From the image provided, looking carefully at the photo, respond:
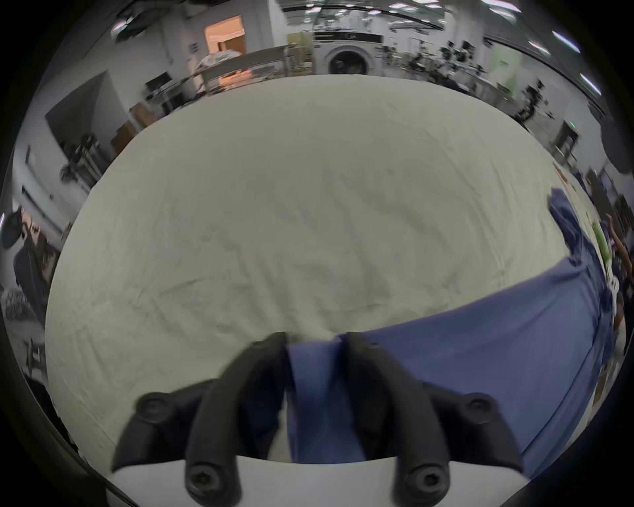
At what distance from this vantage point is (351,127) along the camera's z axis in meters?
0.238

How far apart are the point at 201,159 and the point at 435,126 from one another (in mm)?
409

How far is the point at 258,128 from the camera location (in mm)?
257

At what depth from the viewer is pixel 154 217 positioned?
0.182 m

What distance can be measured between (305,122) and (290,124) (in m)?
0.024

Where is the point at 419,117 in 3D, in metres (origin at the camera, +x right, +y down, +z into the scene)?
(0.199, -0.266, 0.265)

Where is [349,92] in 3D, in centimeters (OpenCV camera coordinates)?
(7.8, -39.0, 33.9)

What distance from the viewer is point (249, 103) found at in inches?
13.84

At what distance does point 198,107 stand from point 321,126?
583 millimetres

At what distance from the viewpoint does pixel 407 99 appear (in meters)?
0.327

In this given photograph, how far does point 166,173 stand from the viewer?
22.8cm

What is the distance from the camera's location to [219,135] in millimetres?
268

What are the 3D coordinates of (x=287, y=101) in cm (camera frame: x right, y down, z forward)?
(-6.7, -34.0, 32.4)

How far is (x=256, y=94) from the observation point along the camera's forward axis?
0.401 m

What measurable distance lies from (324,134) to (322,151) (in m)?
0.044

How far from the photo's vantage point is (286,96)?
351mm

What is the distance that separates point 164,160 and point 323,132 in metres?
0.314
